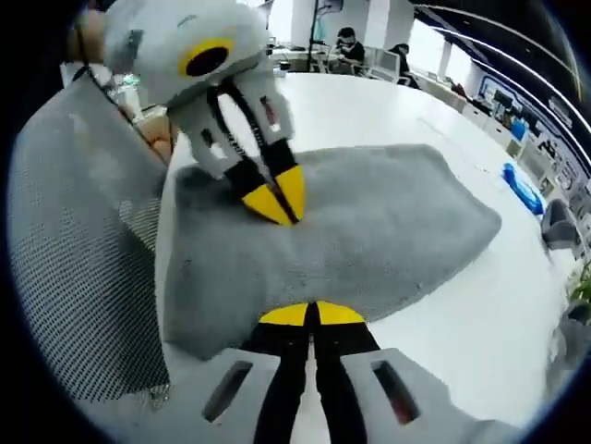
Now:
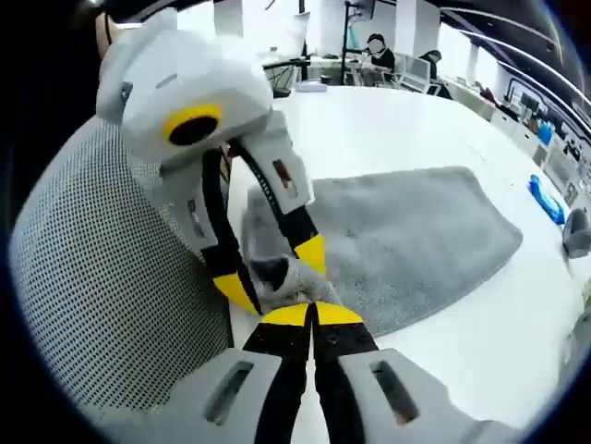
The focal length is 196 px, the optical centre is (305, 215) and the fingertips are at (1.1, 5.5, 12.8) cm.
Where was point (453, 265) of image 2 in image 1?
[428, 248]
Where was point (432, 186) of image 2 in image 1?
[399, 165]
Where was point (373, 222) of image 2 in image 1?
[338, 197]
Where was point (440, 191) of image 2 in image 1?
[408, 171]
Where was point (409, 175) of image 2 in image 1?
[373, 152]
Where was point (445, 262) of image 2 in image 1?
[419, 245]
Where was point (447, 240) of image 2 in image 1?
[419, 222]
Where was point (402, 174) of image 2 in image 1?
[365, 150]
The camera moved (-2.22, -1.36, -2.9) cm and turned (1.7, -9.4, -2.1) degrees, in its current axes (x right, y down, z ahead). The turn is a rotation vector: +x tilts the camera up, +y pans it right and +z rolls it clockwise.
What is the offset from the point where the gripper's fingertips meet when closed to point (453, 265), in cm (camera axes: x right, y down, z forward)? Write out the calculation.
Match in image 1: (428, 248)
Lens distortion: too large to triangulate
Depth by eye ≈ 16.8 cm
Right of the camera ≈ 16.6 cm
Down from the camera ≈ 5.5 cm
Offset = (right, down, depth) - fingertips = (16.6, 5.5, 16.8) - (1.1, 5.5, 12.8) = (15.5, 0.0, 4.0) cm
Between the fingers? no
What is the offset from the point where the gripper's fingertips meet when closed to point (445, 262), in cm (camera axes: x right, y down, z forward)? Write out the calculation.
Match in image 1: (419, 245)
Lens distortion: too large to triangulate
Depth by eye ≈ 17.2 cm
Right of the camera ≈ 15.5 cm
Down from the camera ≈ 5.2 cm
Offset = (right, down, depth) - fingertips = (15.5, 5.2, 17.2) - (1.1, 5.5, 12.8) = (14.4, -0.3, 4.4) cm
Between the fingers? no
